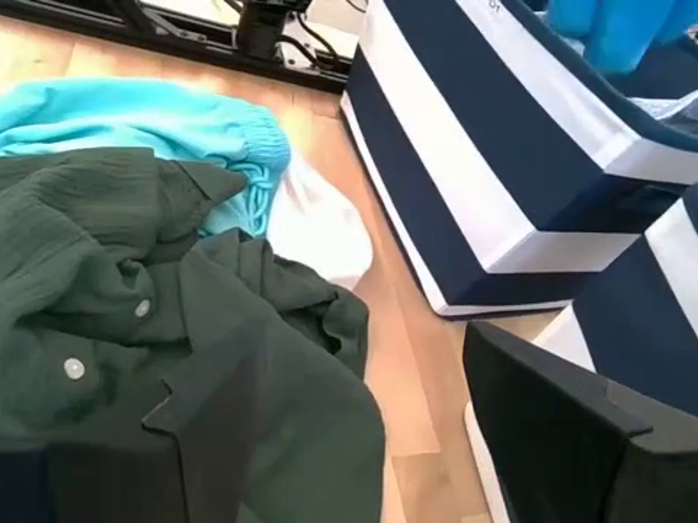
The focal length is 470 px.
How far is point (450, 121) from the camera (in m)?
0.414
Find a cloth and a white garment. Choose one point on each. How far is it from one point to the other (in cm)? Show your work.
Cloth: pixel (38, 269), depth ≈ 24.8 cm
White garment: pixel (319, 237), depth ≈ 44.0 cm
Gap across the image ≈ 14.9 cm
Depth gap = 44.0 - 24.8 = 19.2 cm
Total distance = sqrt(gap across the image^2 + depth gap^2) = sqrt(14.9^2 + 19.2^2) = 24.3 cm
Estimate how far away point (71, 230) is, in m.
0.264
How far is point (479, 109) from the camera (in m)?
0.379
